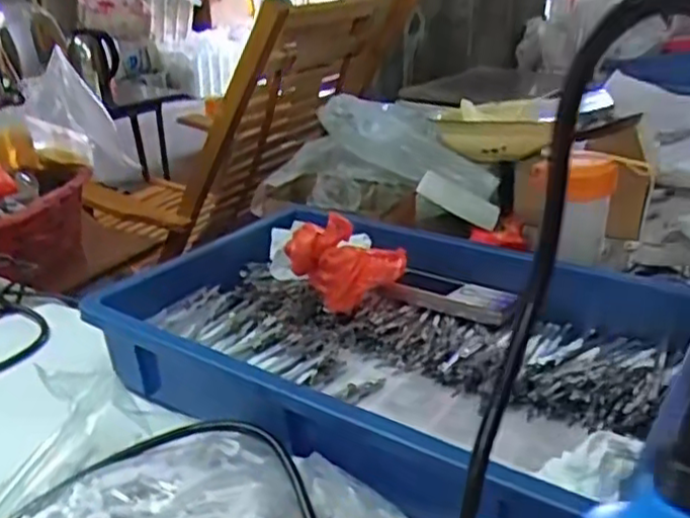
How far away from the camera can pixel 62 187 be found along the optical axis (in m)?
1.178

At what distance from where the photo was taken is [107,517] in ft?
1.304

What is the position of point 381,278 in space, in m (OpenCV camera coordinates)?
(0.033, 0.018, 0.637)

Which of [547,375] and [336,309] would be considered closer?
[547,375]

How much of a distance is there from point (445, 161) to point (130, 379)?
533mm

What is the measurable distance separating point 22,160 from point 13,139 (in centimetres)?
3.5

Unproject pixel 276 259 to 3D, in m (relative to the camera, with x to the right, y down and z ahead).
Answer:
(-0.069, 0.001, 0.727)

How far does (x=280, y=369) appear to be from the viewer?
589mm

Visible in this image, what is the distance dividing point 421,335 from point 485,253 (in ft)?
0.355

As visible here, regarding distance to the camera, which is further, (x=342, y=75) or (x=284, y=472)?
(x=342, y=75)

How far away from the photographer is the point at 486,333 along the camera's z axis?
0.615m

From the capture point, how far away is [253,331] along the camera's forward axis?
24.25 inches

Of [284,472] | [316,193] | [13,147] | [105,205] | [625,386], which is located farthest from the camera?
[105,205]

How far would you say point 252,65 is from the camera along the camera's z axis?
1361 mm

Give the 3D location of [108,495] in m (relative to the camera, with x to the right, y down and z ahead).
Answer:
(-0.135, 0.135, 0.407)

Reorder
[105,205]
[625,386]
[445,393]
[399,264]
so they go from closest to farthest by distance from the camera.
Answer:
[625,386] < [445,393] < [399,264] < [105,205]

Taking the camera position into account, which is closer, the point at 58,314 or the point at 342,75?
the point at 58,314

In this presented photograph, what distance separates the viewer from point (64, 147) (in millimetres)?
1152

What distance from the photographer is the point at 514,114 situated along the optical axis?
1.102 m

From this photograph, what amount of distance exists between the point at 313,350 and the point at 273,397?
0.152m

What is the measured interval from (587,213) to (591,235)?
0.054m

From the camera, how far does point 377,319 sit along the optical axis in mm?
636

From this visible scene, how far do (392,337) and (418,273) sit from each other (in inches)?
4.00
